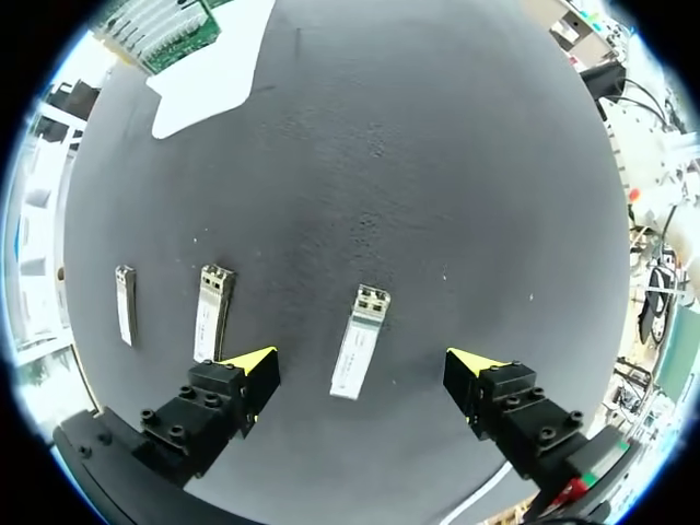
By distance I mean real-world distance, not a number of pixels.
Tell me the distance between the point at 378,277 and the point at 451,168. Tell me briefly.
Approximately 6.7 centimeters.
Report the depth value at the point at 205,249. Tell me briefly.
The depth is 10.1 centimeters.
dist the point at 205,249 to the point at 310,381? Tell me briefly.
Estimated: 8.8 centimeters.
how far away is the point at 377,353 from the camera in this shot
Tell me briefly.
10.7 centimeters or so.
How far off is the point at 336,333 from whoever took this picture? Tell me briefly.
Its depth is about 10.6 centimeters.
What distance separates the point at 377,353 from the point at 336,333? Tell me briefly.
Approximately 2.3 centimeters.
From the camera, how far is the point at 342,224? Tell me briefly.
Around 10.3 centimeters.
